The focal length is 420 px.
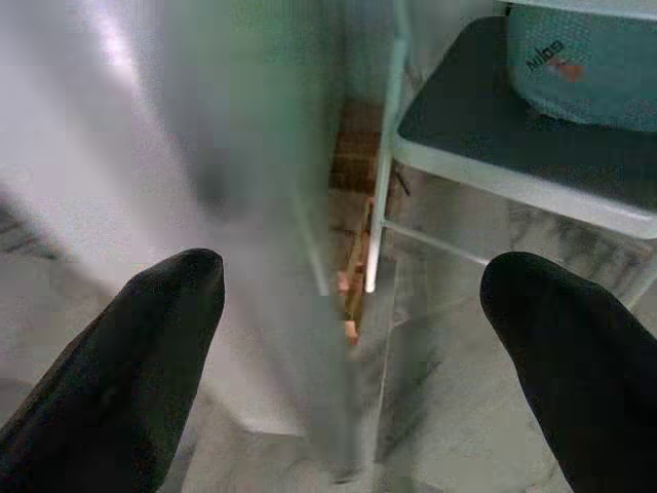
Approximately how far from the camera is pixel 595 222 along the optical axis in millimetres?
493

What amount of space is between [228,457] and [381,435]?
10.75 inches

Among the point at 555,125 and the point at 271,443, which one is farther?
the point at 271,443

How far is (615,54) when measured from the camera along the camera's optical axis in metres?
0.455

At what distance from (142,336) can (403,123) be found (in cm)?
57.1

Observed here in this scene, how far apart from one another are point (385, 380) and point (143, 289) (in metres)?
0.785

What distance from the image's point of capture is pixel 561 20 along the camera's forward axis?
449 millimetres

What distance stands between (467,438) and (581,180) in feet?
1.602

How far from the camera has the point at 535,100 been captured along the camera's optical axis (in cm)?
53.6

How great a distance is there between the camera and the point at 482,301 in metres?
0.105

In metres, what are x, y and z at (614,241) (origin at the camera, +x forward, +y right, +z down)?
(0.898, 0.614, -0.012)

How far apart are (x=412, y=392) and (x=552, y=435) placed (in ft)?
2.501

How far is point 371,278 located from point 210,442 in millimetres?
424

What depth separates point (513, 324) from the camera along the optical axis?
0.294 ft

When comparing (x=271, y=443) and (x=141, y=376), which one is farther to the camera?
(x=271, y=443)

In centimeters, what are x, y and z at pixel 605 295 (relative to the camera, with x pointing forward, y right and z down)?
(7.3, 4.8, 0.8)

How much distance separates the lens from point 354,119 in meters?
0.921

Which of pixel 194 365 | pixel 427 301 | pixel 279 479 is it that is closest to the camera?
pixel 194 365

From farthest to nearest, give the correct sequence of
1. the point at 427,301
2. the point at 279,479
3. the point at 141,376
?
the point at 427,301, the point at 279,479, the point at 141,376

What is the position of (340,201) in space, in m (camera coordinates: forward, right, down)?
(0.821, 0.020, -0.089)

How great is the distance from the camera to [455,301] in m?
0.889

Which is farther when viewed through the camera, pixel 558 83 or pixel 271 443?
pixel 271 443

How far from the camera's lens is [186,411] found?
0.083m
